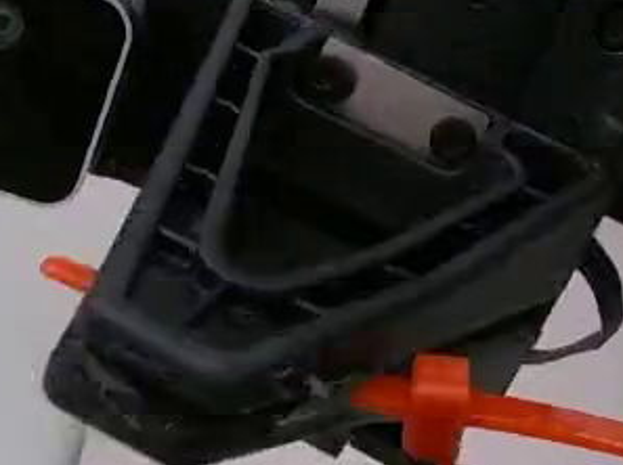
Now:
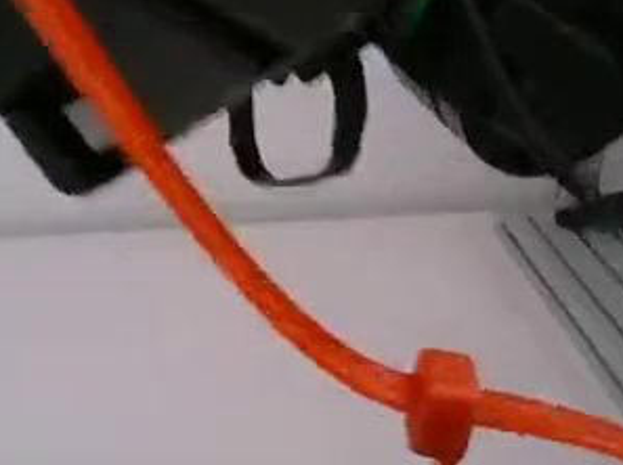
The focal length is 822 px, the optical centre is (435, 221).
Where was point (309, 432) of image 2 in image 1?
[539, 459]
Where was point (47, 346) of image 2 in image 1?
[287, 452]
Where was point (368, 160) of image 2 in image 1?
hidden
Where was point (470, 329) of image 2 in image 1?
out of view
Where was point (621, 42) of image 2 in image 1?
moved
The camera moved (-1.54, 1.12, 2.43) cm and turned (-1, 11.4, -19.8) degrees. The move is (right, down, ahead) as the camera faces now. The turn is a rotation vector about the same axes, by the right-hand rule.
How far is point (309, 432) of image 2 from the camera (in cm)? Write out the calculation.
Match in image 1: (539, 459)
Lens distortion: small
With the camera's turn undone = (539, 459) rotated by (1, -11.4, 19.8) degrees = (294, 438)
Disparity in x = 294 - 309 = -15 px
Pixels from centre = 294 - 435 = -141 px
Depth = (focal length * move right - pixels from centre * move ahead) / disparity = (822 * (-1.54) - (-141) * 2.43) / (-15) = (-1265.88 - (-342.63)) / (-15) = -923.25 / (-15) = 61.5 cm
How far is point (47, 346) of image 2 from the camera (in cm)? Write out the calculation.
Match in image 1: (287, 452)
Lens distortion: small
With the camera's turn undone = (287, 452) rotated by (1, -11.4, 19.8) degrees = (40, 355)
Disparity in y = 355 - 346 = 9 px, too small to triangulate
Depth by eye ~ 68.0 cm
